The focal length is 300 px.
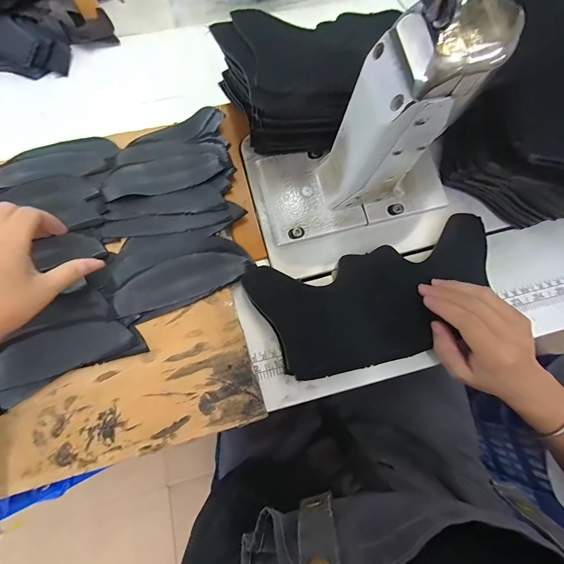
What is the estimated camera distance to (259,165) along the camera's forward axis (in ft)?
1.071

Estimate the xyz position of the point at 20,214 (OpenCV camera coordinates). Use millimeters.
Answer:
(-222, -57, 253)

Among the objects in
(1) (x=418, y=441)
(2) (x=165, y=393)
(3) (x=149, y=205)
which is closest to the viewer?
(2) (x=165, y=393)

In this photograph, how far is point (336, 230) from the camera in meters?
0.319

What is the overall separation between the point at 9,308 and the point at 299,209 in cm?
26.7

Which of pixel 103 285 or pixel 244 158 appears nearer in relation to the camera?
pixel 103 285

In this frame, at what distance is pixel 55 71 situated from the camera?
0.404 meters

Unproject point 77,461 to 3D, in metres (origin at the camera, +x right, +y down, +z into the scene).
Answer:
(-0.178, 0.157, 0.260)

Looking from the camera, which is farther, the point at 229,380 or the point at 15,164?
the point at 15,164

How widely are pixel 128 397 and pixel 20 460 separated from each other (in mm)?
101

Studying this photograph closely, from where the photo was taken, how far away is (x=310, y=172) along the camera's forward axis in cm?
32.4

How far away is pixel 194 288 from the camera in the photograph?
30.5 cm

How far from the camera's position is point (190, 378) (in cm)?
27.9

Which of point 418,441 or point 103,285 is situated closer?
point 103,285

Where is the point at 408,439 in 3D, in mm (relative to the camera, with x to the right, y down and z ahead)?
(176, 219, 414)

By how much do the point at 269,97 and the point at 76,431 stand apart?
0.336 m

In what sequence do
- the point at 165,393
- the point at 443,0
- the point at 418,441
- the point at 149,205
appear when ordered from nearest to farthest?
the point at 443,0, the point at 165,393, the point at 149,205, the point at 418,441

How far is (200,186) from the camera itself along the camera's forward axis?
1.091ft

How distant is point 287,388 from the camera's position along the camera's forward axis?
28.5 cm

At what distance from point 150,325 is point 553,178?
0.398 meters

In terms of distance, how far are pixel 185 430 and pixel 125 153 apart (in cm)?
31.2

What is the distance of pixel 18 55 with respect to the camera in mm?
392

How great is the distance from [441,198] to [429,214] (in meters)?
0.023
